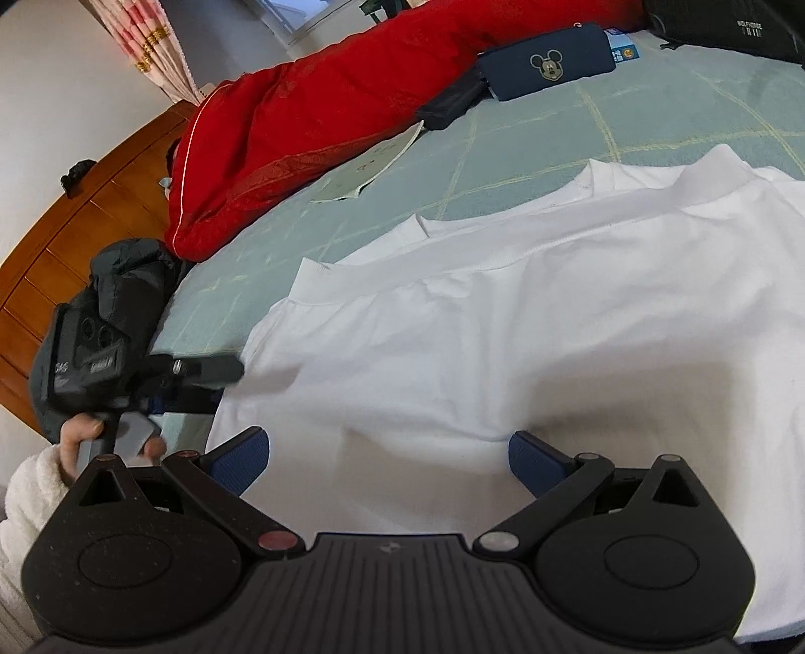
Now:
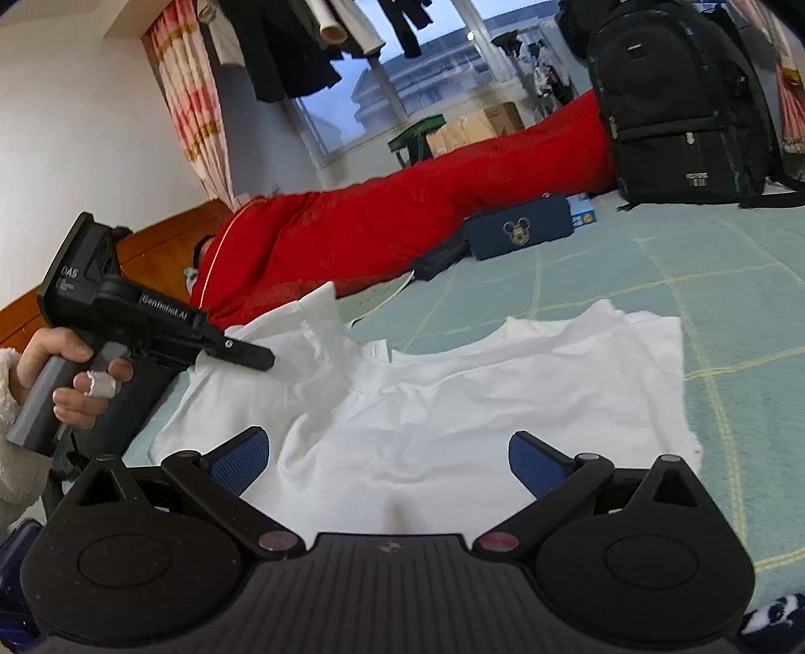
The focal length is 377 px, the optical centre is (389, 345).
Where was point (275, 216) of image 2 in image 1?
[246, 97]
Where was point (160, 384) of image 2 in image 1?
[154, 311]
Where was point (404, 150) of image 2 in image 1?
[379, 10]
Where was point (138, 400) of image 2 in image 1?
[131, 338]
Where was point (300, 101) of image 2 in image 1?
out of view
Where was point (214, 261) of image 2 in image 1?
[186, 162]
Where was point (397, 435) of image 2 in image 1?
[471, 356]
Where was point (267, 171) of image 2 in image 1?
[230, 60]
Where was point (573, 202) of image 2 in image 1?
[609, 34]
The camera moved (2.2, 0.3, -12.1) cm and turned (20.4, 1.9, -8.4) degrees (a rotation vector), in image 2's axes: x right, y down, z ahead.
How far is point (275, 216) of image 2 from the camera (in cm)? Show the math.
In image 1: (246, 97)
Lens distortion: too large to triangulate
Estimated depth: about 112.3 cm
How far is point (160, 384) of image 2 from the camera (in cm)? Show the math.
In image 1: (154, 311)
Lens distortion: too large to triangulate
Estimated depth: about 87.5 cm
